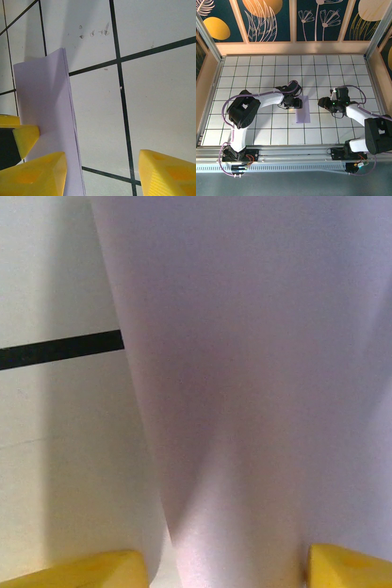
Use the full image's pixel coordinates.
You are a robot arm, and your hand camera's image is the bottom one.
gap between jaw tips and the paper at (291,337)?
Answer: About 57 millimetres
